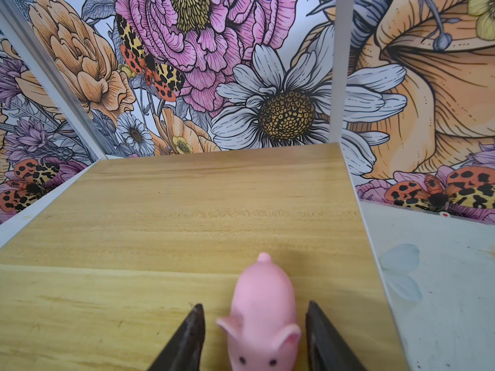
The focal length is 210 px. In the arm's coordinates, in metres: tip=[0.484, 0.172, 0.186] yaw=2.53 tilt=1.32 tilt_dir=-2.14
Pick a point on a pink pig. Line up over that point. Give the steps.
Pink pig: at (263, 308)
Going straight down, the gripper lands at: (253, 315)
Error right in the image: about 0.005 m
Error up in the image: about -0.002 m
Image right, in the arm's axes = (cos(yaw), sin(yaw)) = (cos(2.53), sin(2.53)) = (-0.819, 0.574)
Image up, in the arm's axes = (-sin(yaw), cos(yaw)) = (-0.574, -0.819)
Move = error right * image right + error up * image up = 0.005 * (-0.819, 0.574) + (-0.002) * (-0.574, -0.819) = (-0.003, 0.005) m
Target = tip + move = (0.484, 0.172) + (-0.003, 0.005) = (0.481, 0.177) m
Length of the move = sqrt((-0.003)^2 + 0.005^2) = 0.006 m
Lined up to begin with (within 0.02 m)? 0.006 < 0.02, so yes
